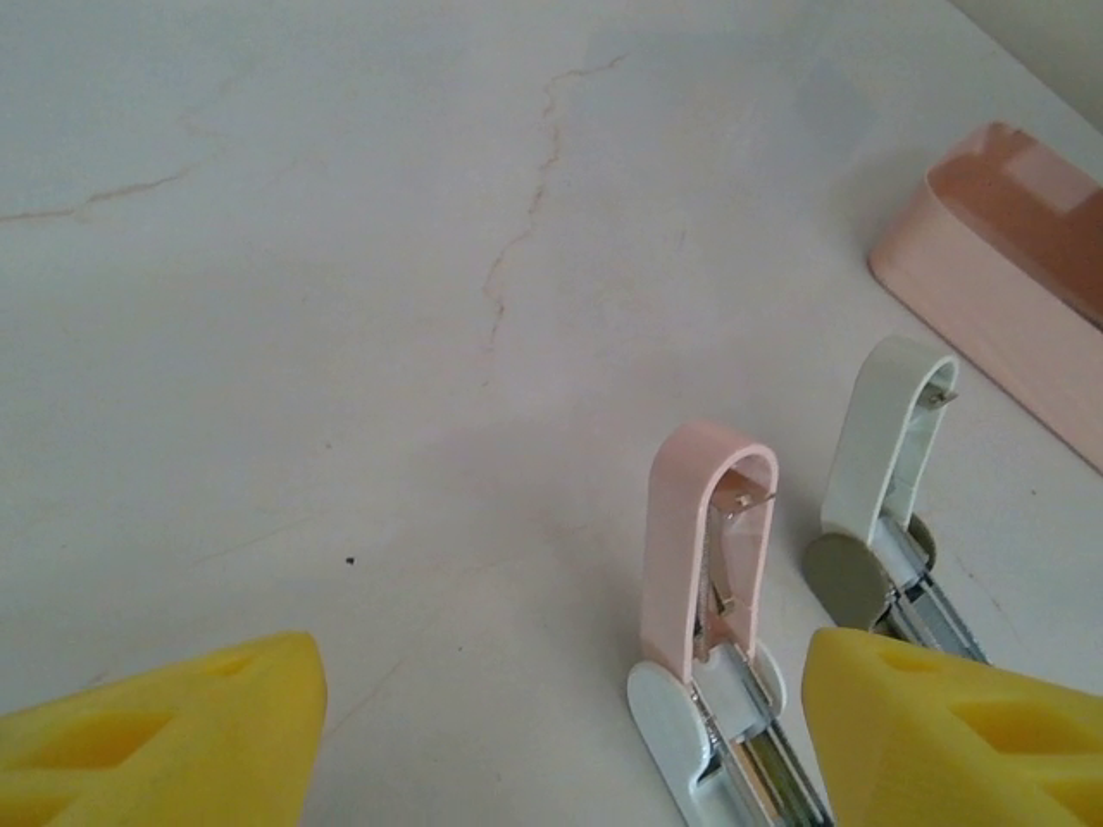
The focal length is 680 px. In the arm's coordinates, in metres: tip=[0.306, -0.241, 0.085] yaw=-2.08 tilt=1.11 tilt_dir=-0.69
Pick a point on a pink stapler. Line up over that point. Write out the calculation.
Pink stapler: at (707, 688)
Going straight down, the gripper lands at: (457, 753)
Error right in the picture ≈ 0.051 m
Error up in the picture ≈ 0.013 m
Picture right, in the arm's axes = (cos(yaw), sin(yaw)) = (cos(-2.08), sin(-2.08)) = (-0.487, -0.873)
Picture up, in the arm's axes = (-sin(yaw), cos(yaw)) = (0.873, -0.487)
Move = error right * picture right + error up * picture up = 0.051 * (-0.487, -0.873) + 0.013 * (0.873, -0.487) = (-0.013, -0.051) m
Goal = tip + move = (0.306, -0.241) + (-0.013, -0.051) = (0.293, -0.292) m
Distance to move = sqrt((-0.013)^2 + (-0.051)^2) = 0.053 m
Lined up before moving (within 0.02 m)? 0.053 >= 0.02, so no
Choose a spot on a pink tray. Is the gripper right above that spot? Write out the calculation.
Pink tray: at (974, 248)
Going straight down, the gripper lands at: (457, 753)
Error right in the picture ≈ 0.180 m
Error up in the picture ≈ 0.177 m
Picture right, in the arm's axes = (cos(yaw), sin(yaw)) = (cos(-2.08), sin(-2.08)) = (-0.487, -0.873)
Picture up, in the arm's axes = (-sin(yaw), cos(yaw)) = (0.873, -0.487)
Move = error right * picture right + error up * picture up = 0.180 * (-0.487, -0.873) + 0.177 * (0.873, -0.487) = (0.067, -0.243) m
Goal = tip + move = (0.306, -0.241) + (0.067, -0.243) = (0.373, -0.484) m
Distance to move = sqrt(0.067^2 + (-0.243)^2) = 0.252 m
Lined up (within 0.02 m)? 0.252 >= 0.02, so no
